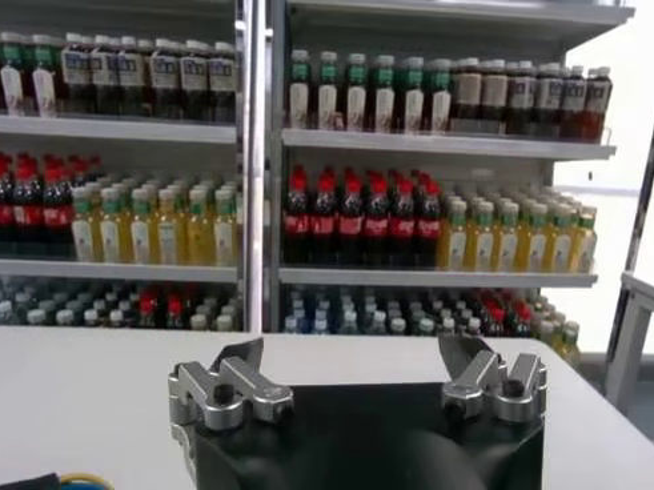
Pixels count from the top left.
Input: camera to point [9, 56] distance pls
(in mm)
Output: ~1090 millimeters
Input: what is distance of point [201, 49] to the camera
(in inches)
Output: ~43.8 inches
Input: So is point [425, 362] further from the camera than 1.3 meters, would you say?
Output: Nope
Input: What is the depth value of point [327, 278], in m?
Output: ~1.176 meters
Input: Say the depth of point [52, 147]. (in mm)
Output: ~1403 millimeters
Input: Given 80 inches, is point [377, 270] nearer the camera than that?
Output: Yep
